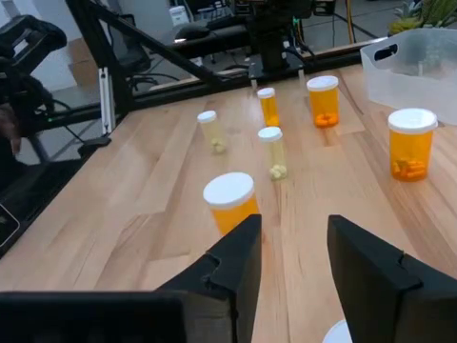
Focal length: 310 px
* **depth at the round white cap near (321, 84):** 17.3 inches.
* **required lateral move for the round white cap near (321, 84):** Right.
